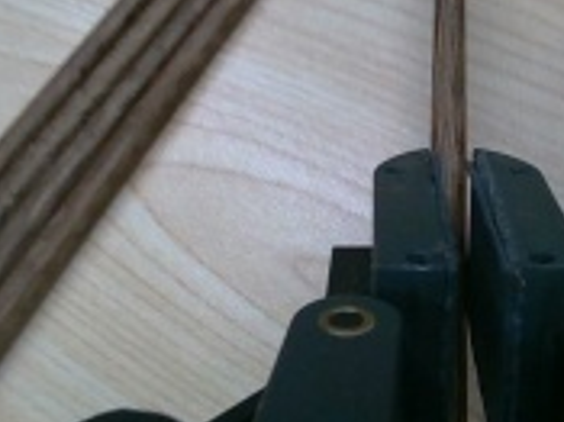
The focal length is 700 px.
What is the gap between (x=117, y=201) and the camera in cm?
14.3

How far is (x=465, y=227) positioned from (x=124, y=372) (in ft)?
0.22

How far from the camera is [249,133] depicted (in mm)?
142

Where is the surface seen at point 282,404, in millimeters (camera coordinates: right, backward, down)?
(0, -61, 16)

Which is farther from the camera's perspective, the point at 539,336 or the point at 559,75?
the point at 559,75

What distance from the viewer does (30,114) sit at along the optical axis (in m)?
0.15

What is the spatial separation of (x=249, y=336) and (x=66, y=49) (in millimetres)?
77

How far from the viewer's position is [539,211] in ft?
0.27

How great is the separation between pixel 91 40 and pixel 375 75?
0.06 metres

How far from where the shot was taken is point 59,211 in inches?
5.54

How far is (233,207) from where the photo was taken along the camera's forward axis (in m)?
0.14

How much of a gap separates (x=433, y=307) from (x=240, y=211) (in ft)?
0.22

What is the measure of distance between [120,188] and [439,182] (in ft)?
0.24

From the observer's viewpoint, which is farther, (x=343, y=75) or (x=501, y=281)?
(x=343, y=75)

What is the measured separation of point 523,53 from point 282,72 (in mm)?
50

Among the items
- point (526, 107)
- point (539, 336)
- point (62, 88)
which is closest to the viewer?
point (539, 336)

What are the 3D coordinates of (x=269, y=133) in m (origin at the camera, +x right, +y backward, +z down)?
(-0.002, -0.141, -0.016)

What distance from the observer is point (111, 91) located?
0.15 meters

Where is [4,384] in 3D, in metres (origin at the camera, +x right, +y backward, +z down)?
(-0.048, -0.135, 0.031)

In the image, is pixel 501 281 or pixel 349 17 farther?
pixel 349 17

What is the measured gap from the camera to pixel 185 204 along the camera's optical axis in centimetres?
14.0

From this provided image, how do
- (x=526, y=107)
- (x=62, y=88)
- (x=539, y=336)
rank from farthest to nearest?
(x=62, y=88) > (x=526, y=107) > (x=539, y=336)

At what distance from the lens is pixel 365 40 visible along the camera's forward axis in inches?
5.65
